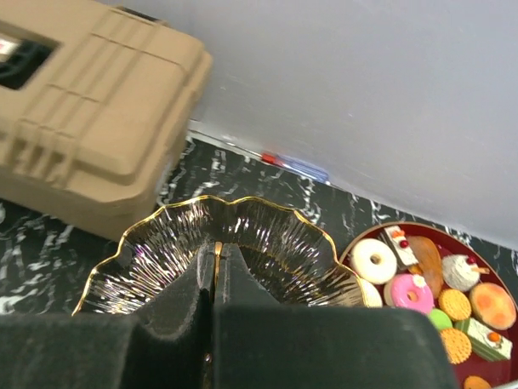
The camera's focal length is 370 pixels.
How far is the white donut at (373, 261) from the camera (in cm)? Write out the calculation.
Actual size ≈ 6.8 cm
Edges: (356, 244), (390, 278)
Apparent size = √((390 − 356)² + (278 − 244)²) = 48 px
Distance = focal length × actual size ÷ apparent size = 370 × 6.8 ÷ 48 = 52.4 cm
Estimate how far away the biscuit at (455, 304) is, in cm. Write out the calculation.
Actual size ≈ 5.0 cm
Edges: (442, 292), (468, 316)
Apparent size = √((468 − 442)² + (316 − 292)²) = 35 px
Distance = focal length × actual size ÷ apparent size = 370 × 5.0 ÷ 35 = 52.9 cm
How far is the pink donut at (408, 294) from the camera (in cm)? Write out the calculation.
Actual size ≈ 6.8 cm
Edges: (385, 286), (432, 296)
Apparent size = √((432 − 385)² + (296 − 286)²) = 48 px
Distance = focal length × actual size ÷ apparent size = 370 × 6.8 ÷ 48 = 52.4 cm
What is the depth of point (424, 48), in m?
0.433
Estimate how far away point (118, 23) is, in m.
0.407
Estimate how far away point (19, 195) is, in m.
0.466
